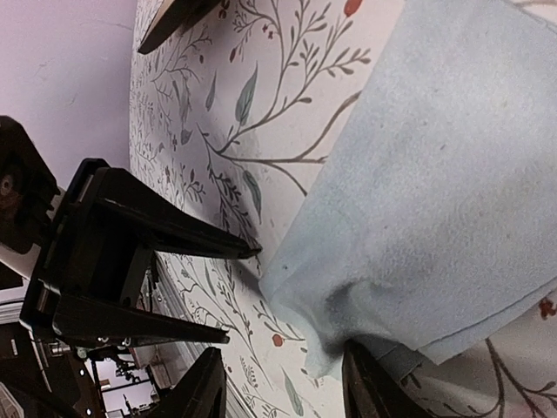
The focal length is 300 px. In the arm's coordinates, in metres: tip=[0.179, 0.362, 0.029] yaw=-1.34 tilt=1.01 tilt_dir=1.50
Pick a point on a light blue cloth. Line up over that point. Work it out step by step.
Light blue cloth: pixel (419, 244)
Where the gripper would land: (328, 338)
Gap right in the picture ≈ 0.032 m
Gap up in the picture ≈ 0.045 m
Picture right, in the arm's axes = (cos(yaw), sin(yaw)) = (cos(-1.34), sin(-1.34)) = (0.229, -0.973)
Picture up, in the arm's axes = (-sin(yaw), cos(yaw)) = (0.973, 0.229)
Move = gap right × picture right + gap up × picture up = 0.032 × (0.229, -0.973) + 0.045 × (0.973, 0.229) = (0.051, -0.021) m
Target = tip + move = (0.179, 0.362) + (0.051, -0.021) = (0.230, 0.341) m
Distance to move = √(0.051² + (-0.021)²) = 0.055 m
Lined up before the move (within 0.02 m)? 0.055 ≥ 0.02, so no
